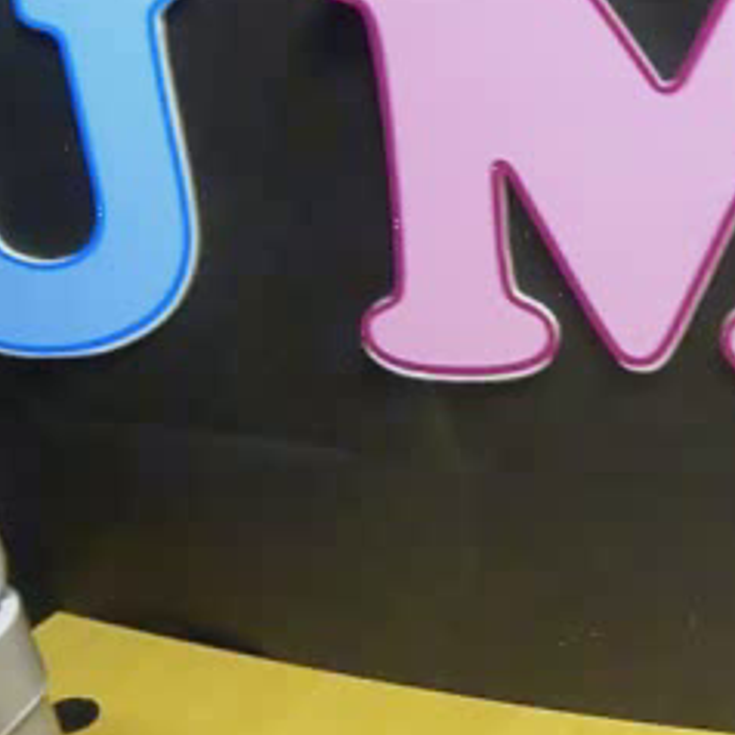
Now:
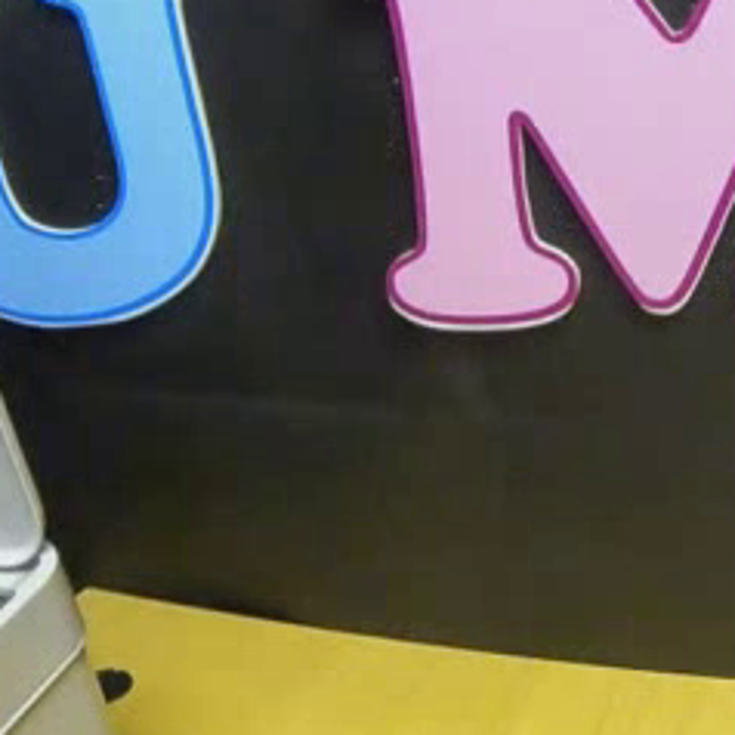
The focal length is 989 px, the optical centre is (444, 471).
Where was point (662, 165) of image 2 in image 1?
[646, 219]
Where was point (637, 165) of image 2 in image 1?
[621, 218]
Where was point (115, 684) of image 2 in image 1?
[79, 714]
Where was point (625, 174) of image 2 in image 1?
[608, 227]
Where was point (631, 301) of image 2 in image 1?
[610, 356]
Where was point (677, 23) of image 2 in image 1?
[668, 73]
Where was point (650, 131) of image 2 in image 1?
[635, 184]
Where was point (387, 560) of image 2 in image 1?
[356, 600]
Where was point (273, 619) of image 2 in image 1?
[241, 652]
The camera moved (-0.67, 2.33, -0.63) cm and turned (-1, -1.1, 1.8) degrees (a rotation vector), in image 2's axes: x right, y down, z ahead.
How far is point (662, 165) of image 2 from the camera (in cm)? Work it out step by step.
In image 1: (646, 219)
Lens distortion: too large to triangulate
Depth ≈ 51.2 cm
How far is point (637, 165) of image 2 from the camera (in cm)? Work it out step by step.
In image 1: (621, 218)
Lens distortion: too large to triangulate
Depth ≈ 51.6 cm
